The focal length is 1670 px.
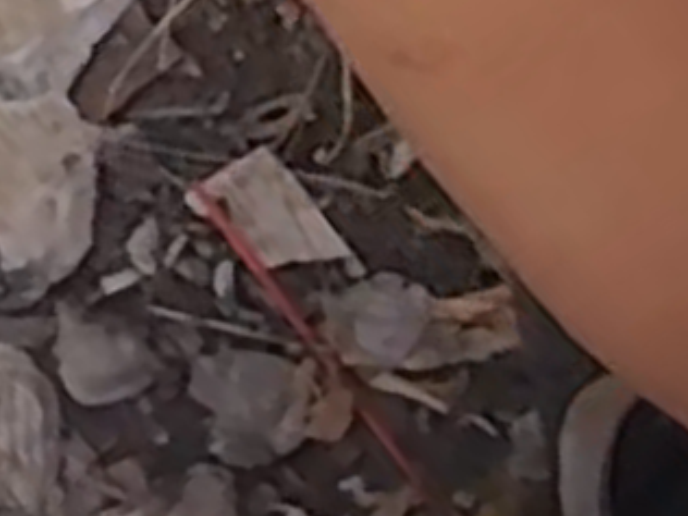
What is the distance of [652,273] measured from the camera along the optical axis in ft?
1.144

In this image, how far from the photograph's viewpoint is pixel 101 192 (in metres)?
0.980

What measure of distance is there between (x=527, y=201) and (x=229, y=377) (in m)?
0.611

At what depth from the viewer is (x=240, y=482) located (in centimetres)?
91.3

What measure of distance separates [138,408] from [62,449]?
0.178ft

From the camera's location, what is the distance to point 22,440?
2.983ft

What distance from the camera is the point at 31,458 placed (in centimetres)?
90.9

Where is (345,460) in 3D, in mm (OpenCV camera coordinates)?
(1, 112, 927)

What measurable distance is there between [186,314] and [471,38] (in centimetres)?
67.5

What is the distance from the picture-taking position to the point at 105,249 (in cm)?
97.6

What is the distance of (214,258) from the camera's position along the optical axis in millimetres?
976

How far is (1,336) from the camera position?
3.087ft

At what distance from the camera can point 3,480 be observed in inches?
35.92

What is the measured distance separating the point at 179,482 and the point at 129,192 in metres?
0.181

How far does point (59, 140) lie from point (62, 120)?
0.013 metres

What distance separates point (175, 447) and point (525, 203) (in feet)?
2.000

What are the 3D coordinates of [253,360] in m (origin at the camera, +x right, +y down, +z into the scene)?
(-0.051, 0.058, 0.941)

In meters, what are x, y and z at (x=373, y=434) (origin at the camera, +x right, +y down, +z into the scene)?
(0.016, 0.099, 0.935)
